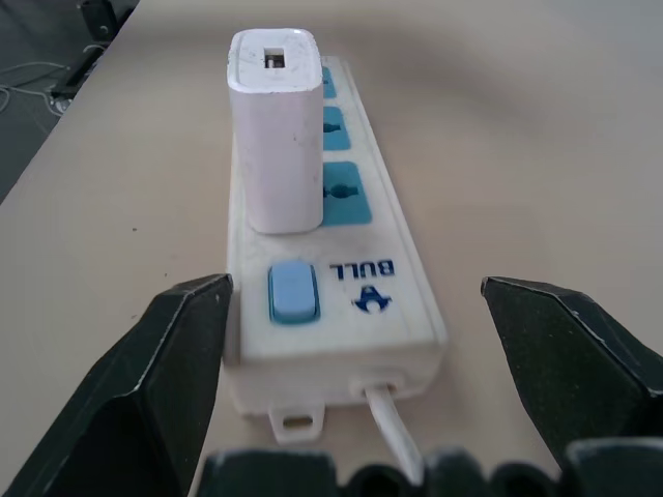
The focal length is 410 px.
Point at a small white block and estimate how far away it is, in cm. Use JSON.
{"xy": [276, 129], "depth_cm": 10.0}
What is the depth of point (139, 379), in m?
0.059
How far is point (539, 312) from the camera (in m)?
0.080
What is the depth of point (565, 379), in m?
0.072
